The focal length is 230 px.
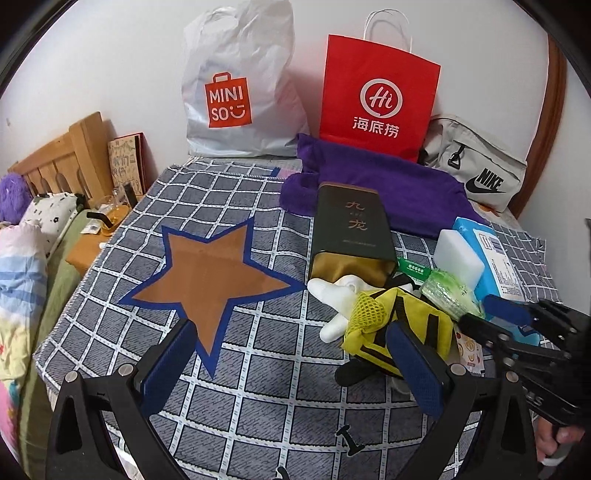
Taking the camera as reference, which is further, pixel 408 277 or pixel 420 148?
pixel 420 148

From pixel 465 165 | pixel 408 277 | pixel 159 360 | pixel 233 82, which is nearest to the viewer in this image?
pixel 159 360

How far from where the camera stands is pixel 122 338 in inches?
6.62

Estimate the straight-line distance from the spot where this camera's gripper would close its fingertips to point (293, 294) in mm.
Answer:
96

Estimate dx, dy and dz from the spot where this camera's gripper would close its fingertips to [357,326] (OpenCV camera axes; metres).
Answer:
(0.049, 0.018, 0.030)

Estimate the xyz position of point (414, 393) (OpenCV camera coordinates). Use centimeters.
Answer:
(5.1, 5.7, 7.3)

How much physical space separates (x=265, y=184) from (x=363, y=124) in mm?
239

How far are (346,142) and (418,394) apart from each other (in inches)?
18.27

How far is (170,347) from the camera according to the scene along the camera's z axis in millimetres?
79

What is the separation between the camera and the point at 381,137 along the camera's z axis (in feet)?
1.293

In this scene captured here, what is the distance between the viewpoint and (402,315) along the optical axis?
6.91 inches

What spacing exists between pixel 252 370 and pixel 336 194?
198 millimetres

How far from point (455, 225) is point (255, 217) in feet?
0.935

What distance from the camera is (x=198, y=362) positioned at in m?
0.172

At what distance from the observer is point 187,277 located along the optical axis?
229 millimetres

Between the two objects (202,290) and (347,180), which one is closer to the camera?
(202,290)

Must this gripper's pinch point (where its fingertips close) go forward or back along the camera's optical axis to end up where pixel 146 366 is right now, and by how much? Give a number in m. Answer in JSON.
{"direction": "back", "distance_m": 0.066}

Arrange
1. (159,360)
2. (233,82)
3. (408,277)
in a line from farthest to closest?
(233,82) → (408,277) → (159,360)

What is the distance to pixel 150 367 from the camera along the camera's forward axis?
0.066 meters

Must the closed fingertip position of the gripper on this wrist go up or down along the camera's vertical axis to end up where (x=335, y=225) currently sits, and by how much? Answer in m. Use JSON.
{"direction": "up", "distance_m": 0.064}

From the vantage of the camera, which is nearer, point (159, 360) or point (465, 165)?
point (159, 360)

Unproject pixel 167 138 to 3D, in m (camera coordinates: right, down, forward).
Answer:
(-0.380, -0.363, 0.553)

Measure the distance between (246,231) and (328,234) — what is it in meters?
0.122

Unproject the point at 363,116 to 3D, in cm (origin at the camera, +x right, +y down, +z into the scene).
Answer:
(14.2, -27.6, 37.1)

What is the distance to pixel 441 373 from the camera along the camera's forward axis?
0.204 feet

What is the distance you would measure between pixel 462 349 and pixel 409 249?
16.1 cm

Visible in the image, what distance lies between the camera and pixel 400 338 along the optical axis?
9.2 centimetres
